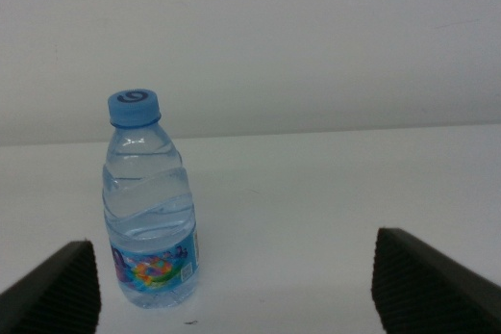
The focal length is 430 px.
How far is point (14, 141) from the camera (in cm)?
65.2
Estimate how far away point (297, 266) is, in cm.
36.6
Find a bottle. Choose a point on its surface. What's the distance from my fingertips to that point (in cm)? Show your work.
Where the fingertips would meet: at (240, 280), depth ≈ 11.9 cm
Bottle: at (150, 223), depth ≈ 29.2 cm
Forward = object depth - fingertip depth = 29.2 - 11.9 = 17.3 cm
Right of the fingertips ≈ -5.0 cm
Down from the fingertips ≈ 0.9 cm
Distance = √(forward² + right² + down²) = √(17.3² + (-5.0)² + 0.9²) = 18.0 cm
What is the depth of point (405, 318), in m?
0.097
